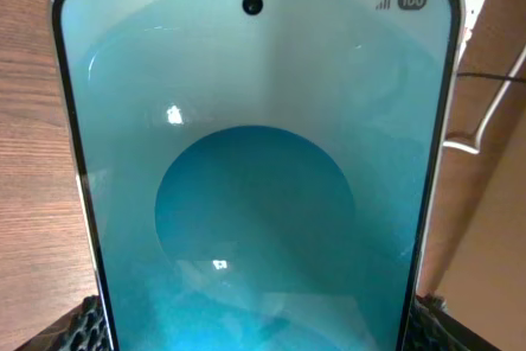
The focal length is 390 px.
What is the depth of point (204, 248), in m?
0.08
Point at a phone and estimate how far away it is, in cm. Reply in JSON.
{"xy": [256, 80], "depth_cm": 6.9}
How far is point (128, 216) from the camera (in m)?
0.08
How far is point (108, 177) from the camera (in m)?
0.08
